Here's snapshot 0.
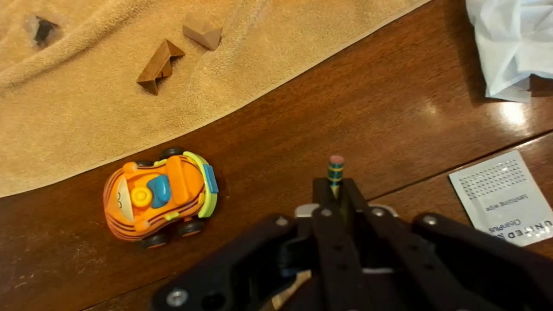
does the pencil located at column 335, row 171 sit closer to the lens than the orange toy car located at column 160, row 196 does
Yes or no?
Yes
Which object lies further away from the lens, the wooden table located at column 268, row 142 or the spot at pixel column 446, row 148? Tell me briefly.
The wooden table located at column 268, row 142 is deeper.
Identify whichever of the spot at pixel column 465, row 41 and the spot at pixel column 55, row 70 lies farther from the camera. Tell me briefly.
Probably the spot at pixel column 55, row 70.
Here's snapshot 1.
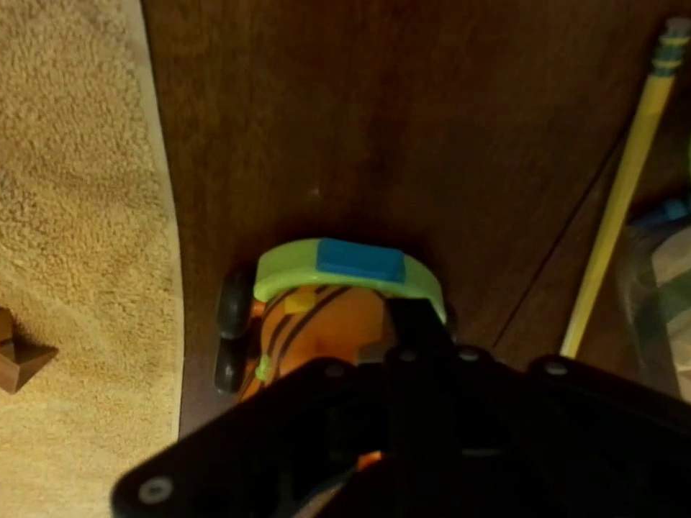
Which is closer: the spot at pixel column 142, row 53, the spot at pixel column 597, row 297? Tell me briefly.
Should be the spot at pixel column 142, row 53.
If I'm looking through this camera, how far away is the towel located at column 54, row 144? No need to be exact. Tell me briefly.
176 millimetres or so.
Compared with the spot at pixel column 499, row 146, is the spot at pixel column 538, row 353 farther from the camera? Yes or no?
Yes
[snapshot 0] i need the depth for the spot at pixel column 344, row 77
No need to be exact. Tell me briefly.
Its depth is about 345 millimetres.
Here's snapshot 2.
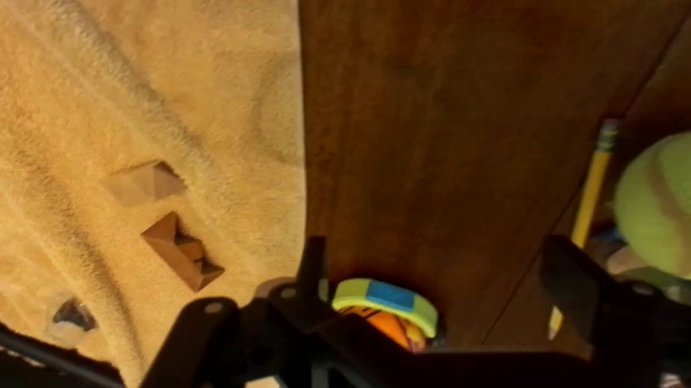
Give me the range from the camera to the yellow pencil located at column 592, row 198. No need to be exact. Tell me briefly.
About 224 millimetres.
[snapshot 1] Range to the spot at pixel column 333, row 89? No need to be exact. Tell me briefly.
Estimated at 171 millimetres.
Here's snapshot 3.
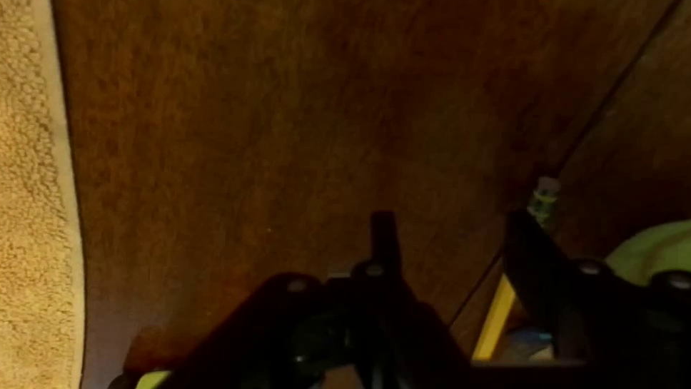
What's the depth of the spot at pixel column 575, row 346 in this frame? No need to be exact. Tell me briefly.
Its depth is about 107 millimetres.
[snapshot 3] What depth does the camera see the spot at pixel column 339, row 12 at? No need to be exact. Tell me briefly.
Roughly 143 millimetres.
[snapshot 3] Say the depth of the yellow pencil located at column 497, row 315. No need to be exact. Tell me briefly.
About 202 millimetres from the camera.
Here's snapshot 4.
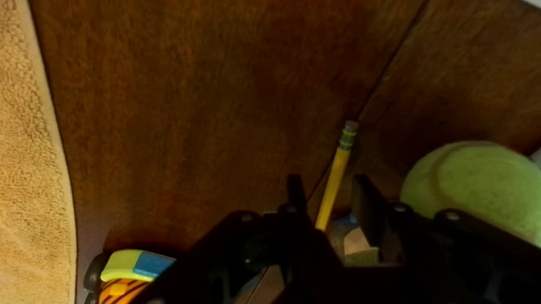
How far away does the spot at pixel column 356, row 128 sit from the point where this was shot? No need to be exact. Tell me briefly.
Estimated at 162 millimetres.
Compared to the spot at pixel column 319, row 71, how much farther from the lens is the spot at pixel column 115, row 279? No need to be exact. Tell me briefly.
70 millimetres behind.
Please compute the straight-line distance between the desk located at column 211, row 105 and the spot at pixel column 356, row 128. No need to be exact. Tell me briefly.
roughly 77 millimetres
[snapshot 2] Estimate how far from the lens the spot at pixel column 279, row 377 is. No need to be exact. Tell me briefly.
The spot at pixel column 279, row 377 sits about 117 millimetres away.
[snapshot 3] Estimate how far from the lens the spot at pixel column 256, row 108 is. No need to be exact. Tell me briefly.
165 millimetres from the camera.
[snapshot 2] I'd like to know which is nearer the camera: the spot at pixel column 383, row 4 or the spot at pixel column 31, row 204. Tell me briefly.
Closer: the spot at pixel column 383, row 4
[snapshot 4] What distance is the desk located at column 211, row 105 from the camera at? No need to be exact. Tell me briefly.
Roughly 163 millimetres from the viewpoint.
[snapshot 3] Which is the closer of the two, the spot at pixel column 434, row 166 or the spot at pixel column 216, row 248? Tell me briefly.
the spot at pixel column 434, row 166
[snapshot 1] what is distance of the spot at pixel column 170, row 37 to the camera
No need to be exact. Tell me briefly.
About 158 millimetres from the camera.
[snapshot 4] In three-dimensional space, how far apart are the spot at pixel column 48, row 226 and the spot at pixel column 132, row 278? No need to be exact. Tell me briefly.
About 74 millimetres, straight-line.
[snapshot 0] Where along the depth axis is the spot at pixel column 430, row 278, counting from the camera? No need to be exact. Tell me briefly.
84 millimetres from the camera.
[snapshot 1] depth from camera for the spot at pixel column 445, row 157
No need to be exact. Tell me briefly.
Approximately 189 millimetres.
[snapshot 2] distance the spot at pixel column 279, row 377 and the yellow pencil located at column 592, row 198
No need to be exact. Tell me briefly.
approx 188 millimetres
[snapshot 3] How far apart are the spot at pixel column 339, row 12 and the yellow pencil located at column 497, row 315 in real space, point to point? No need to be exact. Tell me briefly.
About 129 millimetres.
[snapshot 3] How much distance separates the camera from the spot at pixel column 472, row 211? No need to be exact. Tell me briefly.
Close to 180 millimetres.
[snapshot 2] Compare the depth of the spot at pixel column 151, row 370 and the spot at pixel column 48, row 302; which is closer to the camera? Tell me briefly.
It looks like the spot at pixel column 151, row 370 is nearer.
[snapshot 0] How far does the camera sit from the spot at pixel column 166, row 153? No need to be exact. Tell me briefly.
The spot at pixel column 166, row 153 sits about 347 millimetres away.
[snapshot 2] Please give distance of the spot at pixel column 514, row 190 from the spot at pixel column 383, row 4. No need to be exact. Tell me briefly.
Straight line: 123 millimetres.
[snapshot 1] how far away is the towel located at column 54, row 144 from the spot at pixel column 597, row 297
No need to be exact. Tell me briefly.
~223 millimetres
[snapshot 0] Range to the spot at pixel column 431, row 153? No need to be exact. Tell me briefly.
It's about 310 millimetres away.
